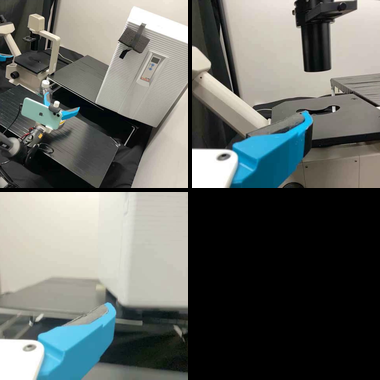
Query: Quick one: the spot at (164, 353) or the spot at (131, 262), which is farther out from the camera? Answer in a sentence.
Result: Comparing how far the spot at (131, 262) and the spot at (164, 353) are from the camera, the farther is the spot at (164, 353).
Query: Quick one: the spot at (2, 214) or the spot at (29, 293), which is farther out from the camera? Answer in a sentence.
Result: Comparing how far the spot at (29, 293) and the spot at (2, 214) are from the camera, the farther is the spot at (2, 214).
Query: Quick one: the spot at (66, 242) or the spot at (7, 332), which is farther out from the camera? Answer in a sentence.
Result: Comparing how far the spot at (7, 332) and the spot at (66, 242) are from the camera, the farther is the spot at (66, 242).
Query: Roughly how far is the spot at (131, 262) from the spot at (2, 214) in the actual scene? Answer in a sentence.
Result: The spot at (131, 262) and the spot at (2, 214) sit about 1063 mm from each other.
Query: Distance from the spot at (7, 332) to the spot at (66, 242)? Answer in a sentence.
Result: The vector from the spot at (66, 242) to the spot at (7, 332) has a length of 609 mm.
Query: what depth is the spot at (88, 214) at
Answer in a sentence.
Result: By my estimate, the spot at (88, 214) is 1004 mm from the camera.
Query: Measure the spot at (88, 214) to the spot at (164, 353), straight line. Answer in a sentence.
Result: Between the spot at (88, 214) and the spot at (164, 353), the distance is 805 mm.
